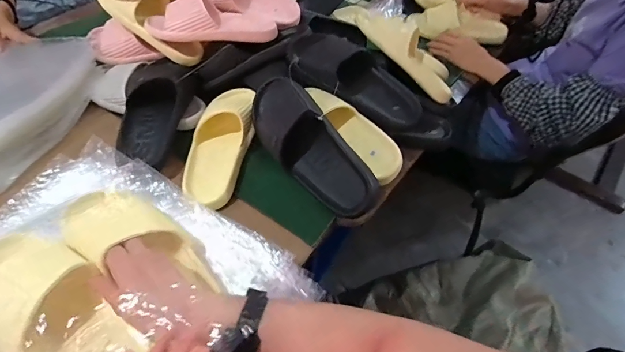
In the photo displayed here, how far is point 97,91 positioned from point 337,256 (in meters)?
1.05

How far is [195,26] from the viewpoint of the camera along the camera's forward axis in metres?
0.67

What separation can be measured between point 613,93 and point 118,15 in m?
0.98

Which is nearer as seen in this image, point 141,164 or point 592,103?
point 141,164

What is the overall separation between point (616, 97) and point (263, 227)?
2.431 ft

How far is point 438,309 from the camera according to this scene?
3.508ft

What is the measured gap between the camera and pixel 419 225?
145.4 cm

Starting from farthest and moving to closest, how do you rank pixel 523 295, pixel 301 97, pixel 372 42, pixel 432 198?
1. pixel 432 198
2. pixel 523 295
3. pixel 372 42
4. pixel 301 97

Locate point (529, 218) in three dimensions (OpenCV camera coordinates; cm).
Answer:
(92.1, 18.0, 156.5)

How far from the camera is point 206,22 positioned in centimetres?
67.0

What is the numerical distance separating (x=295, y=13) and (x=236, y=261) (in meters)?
0.56

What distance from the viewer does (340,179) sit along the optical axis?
56.6cm

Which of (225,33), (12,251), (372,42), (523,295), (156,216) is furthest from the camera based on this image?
(523,295)

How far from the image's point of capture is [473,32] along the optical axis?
1117 mm

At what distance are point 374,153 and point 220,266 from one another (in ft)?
1.02

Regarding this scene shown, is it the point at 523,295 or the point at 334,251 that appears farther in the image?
the point at 334,251

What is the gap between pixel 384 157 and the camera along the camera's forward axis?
621mm

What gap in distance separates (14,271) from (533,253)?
5.501ft

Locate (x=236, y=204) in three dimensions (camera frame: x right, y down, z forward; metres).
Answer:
(-0.127, 0.048, 0.617)

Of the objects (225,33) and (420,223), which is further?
(420,223)

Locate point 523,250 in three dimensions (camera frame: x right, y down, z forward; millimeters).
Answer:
(876, 308, 1528)

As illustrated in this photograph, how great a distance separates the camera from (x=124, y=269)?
396 mm

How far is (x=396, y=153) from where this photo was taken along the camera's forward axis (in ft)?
2.02
